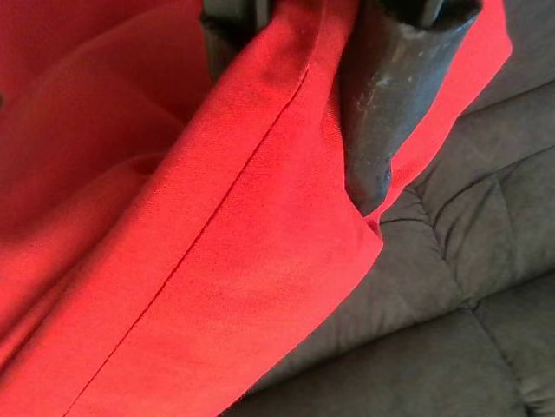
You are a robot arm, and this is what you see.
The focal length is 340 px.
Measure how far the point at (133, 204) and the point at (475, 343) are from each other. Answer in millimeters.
631 millimeters
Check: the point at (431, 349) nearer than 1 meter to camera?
yep
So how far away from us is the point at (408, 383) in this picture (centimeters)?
51.1 centimeters
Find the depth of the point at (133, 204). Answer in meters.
0.064 meters
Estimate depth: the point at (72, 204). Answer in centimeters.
7.7 centimeters
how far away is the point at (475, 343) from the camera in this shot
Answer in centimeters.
54.6 centimeters
